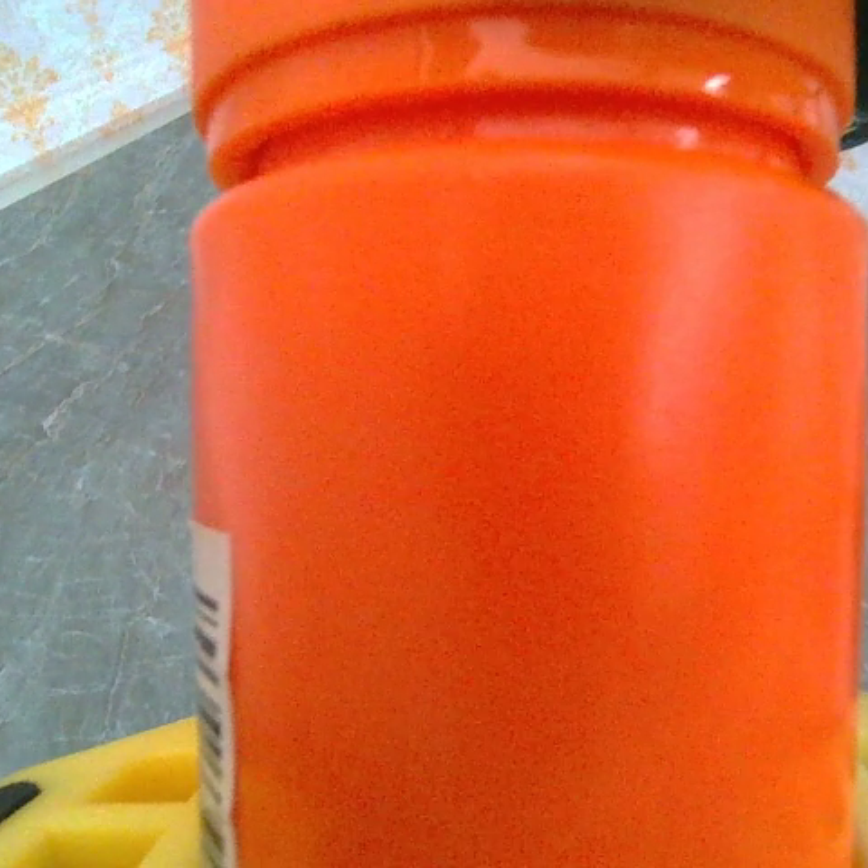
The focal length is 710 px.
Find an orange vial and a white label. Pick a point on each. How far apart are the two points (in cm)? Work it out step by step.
Orange vial: pixel (534, 270), depth: about 4.6 cm
White label: pixel (212, 543), depth: about 5.6 cm
Difference across the image: about 3.2 cm
Depth difference = 5.6 - 4.6 = 1.0 cm
Total distance = sqrt(difference across the image^2 + depth difference^2) = sqrt(3.2^2 + 1.0^2) = 3.4 cm
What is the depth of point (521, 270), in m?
0.05
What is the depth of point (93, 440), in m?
0.36
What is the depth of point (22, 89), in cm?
46.9
